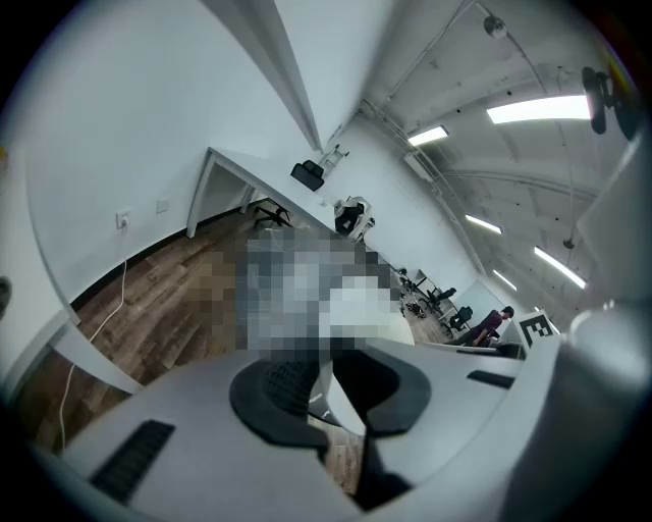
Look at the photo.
What's the depth to pixel x=399, y=231? In m, please. 4.6m.
which one is more distant pixel x=449, y=160 or pixel x=453, y=238 Pixel x=453, y=238.
Pixel x=381, y=147 — depth? In m, please. 3.7m.
Depth reading at pixel x=433, y=259? In m, please. 4.9m.
Could you estimate how far pixel x=406, y=314 is from the camera? In m, please. 2.9m.
Tell me the distance between pixel x=378, y=131 and pixel x=399, y=231. In m, please. 3.1m.
What's the depth of pixel x=378, y=131 in this frame? In m, please. 3.5m.
